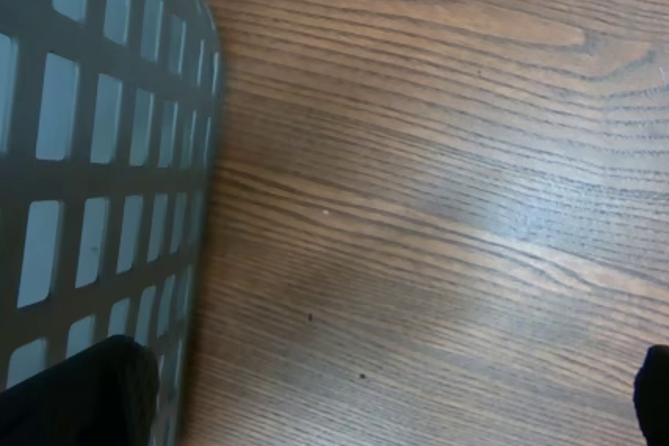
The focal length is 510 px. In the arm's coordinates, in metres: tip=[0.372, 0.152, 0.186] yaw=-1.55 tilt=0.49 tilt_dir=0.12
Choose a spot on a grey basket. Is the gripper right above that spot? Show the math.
Grey basket: pixel (46, 13)
Where the gripper would land: (406, 257)
Gap right in the image ≈ -0.084 m
Gap up in the image ≈ 0.077 m
Image right, in the arm's axes = (cos(yaw), sin(yaw)) = (cos(-1.55), sin(-1.55)) = (0.021, -1.000)
Image up, in the arm's axes = (-sin(yaw), cos(yaw)) = (1.000, 0.021)
Move = gap right × image right + gap up × image up = -0.084 × (0.021, -1.000) + 0.077 × (1.000, 0.021) = (0.075, 0.086) m
Target = tip + move = (0.372, 0.152) + (0.075, 0.086) = (0.447, 0.238) m
Distance to move = √(0.075² + 0.086²) = 0.114 m
Lined up (within 0.02 m)? 0.114 ≥ 0.02, so no
